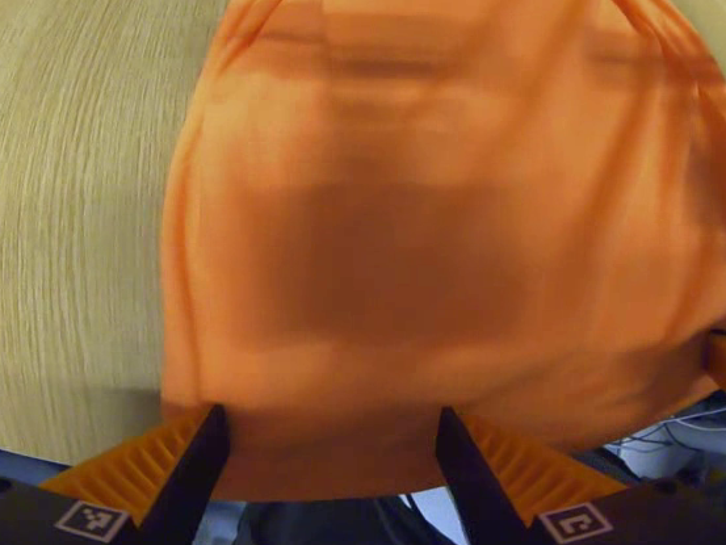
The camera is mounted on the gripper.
1. Tell me by how much the spot at 449,398 is farther from the camera than the spot at 498,431. Answer in a sentence.
The spot at 449,398 is farther by 23 millimeters.
2. Compute the depth of the spot at 172,237 in camera coordinates. Answer in a sentence.
That's 148 millimeters.
3. I need the actual distance from the spot at 177,343 to the spot at 498,431, not the on-screen one. Tell me briefly.
approx 122 millimeters
